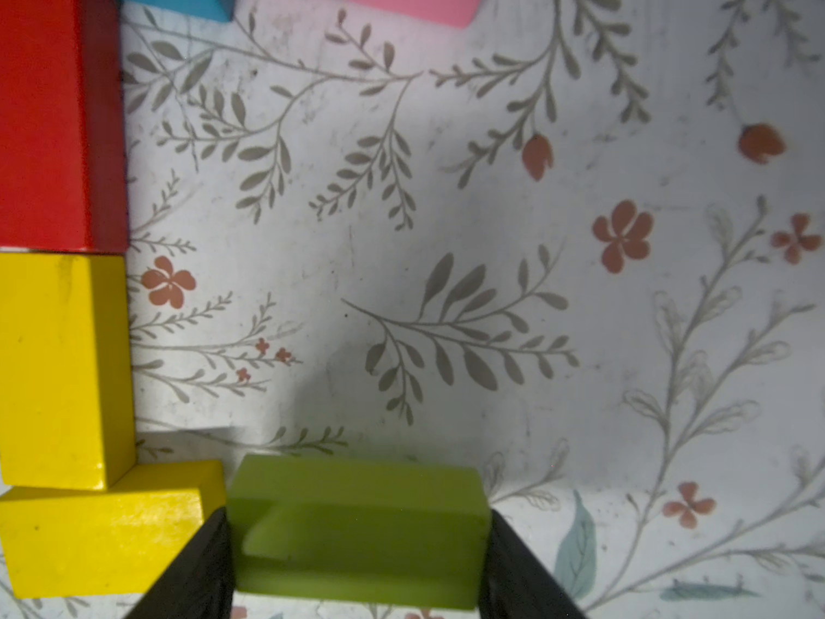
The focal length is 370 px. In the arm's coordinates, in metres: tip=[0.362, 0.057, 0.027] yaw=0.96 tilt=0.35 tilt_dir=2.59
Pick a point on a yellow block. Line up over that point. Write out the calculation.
Yellow block: at (53, 298)
Going straight down, the gripper lands at: (361, 530)
Error right in the picture: about -0.080 m
Error up in the picture: about 0.055 m
Picture right, in the arm's axes = (cos(yaw), sin(yaw)) = (cos(0.96), sin(0.96)) = (0.574, 0.819)
Picture up, in the arm's axes = (-sin(yaw), cos(yaw)) = (-0.819, 0.574)
Move = error right * picture right + error up * picture up = -0.080 * (0.574, 0.819) + 0.055 * (-0.819, 0.574) = (-0.091, -0.034) m
Target = tip + move = (0.362, 0.057) + (-0.091, -0.034) = (0.271, 0.023) m
Length of the move = sqrt((-0.091)^2 + (-0.034)^2) = 0.097 m
Lined up to begin with (within 0.02 m)? 0.097 >= 0.02, so no
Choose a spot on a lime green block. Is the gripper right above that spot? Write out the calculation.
Lime green block: at (348, 530)
Going straight down, the gripper lands at: (361, 530)
Error right in the picture: about -0.002 m
Error up in the picture: about 0.008 m
Picture right, in the arm's axes = (cos(yaw), sin(yaw)) = (cos(0.96), sin(0.96)) = (0.574, 0.819)
Picture up, in the arm's axes = (-sin(yaw), cos(yaw)) = (-0.819, 0.574)
Move = error right * picture right + error up * picture up = -0.002 * (0.574, 0.819) + 0.008 * (-0.819, 0.574) = (-0.008, 0.003) m
Target = tip + move = (0.362, 0.057) + (-0.008, 0.003) = (0.354, 0.060) m
Length of the move = sqrt((-0.008)^2 + 0.003^2) = 0.009 m
Lined up (within 0.02 m)? 0.009 < 0.02, so yes
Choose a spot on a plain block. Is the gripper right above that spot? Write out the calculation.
Plain block: at (42, 50)
Going straight down, the gripper lands at: (361, 530)
Error right in the picture: about -0.076 m
Error up in the picture: about 0.109 m
Picture right, in the arm's axes = (cos(yaw), sin(yaw)) = (cos(0.96), sin(0.96)) = (0.574, 0.819)
Picture up, in the arm's axes = (-sin(yaw), cos(yaw)) = (-0.819, 0.574)
Move = error right * picture right + error up * picture up = -0.076 * (0.574, 0.819) + 0.109 * (-0.819, 0.574) = (-0.133, 0.000) m
Target = tip + move = (0.362, 0.057) + (-0.133, 0.000) = (0.229, 0.057) m
Length of the move = sqrt((-0.133)^2 + 0.000^2) = 0.133 m
Lined up (within 0.02 m)? 0.133 >= 0.02, so no
